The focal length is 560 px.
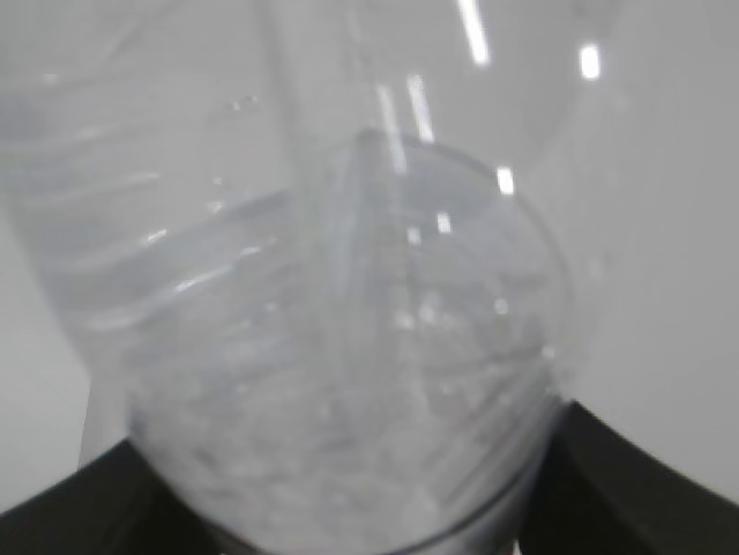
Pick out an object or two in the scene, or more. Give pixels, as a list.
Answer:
- bottle (346,346)

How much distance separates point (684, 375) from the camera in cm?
28.7

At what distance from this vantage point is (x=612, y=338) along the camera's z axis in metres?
0.298

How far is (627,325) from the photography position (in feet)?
0.968

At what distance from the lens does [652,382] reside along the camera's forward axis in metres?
0.289

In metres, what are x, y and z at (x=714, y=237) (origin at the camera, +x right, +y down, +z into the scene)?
(0.171, -0.010, 0.286)

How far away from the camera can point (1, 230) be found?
0.353 m

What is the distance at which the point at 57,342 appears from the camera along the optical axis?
0.388 metres

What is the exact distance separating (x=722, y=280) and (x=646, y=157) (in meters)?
0.072

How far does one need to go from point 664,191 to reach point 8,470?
0.395 m

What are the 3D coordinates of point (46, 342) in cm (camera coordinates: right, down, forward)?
(-21.7, 5.7, 38.1)

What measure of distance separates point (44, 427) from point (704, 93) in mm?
431

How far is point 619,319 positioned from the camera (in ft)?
0.971

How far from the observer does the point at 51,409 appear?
0.377 meters

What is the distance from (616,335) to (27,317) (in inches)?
13.94
